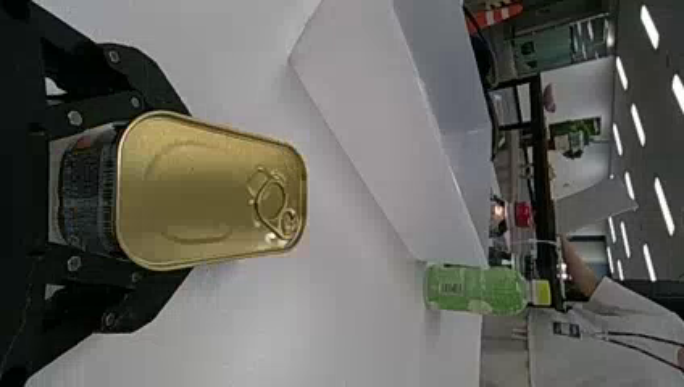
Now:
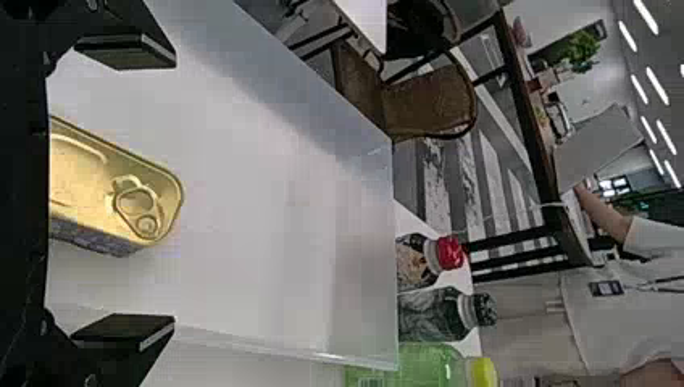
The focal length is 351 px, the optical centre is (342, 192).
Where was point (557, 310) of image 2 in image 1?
[520, 337]
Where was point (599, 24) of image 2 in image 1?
[596, 121]
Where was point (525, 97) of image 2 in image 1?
[544, 151]
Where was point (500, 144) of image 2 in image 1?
hidden
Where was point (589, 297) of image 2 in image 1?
[551, 334]
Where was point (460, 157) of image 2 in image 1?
hidden
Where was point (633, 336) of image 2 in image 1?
[579, 373]
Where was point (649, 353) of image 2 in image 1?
out of view
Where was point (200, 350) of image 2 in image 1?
[378, 204]
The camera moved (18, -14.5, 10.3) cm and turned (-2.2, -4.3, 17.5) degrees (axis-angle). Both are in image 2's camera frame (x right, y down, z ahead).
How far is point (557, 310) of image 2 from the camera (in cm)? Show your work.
In image 1: (520, 337)
Lens distortion: small
Without the rotation = (520, 337) rotated by (2.2, 4.3, -17.5) degrees = (587, 262)
Shift in y = 262 − 310 = -48 px
Pixels from centre = 262 − 192 = 70 px
Depth = (focal length × move down − pixels from centre × move ahead) / shift = (351 × (-14.5) − 70 × 10.3) / (-48) = (-5089.5 − 721) / (-48) = -5810.5 / (-48) = 121.1 cm
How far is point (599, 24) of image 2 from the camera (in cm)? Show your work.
In image 1: (596, 121)
Lens distortion: small
Without the rotation = (596, 121) rotated by (2.2, 4.3, -17.5) degrees = (603, 20)
Shift in x = 603 − 599 = 4 px, too small to triangulate
Depth ≈ 677.2 cm
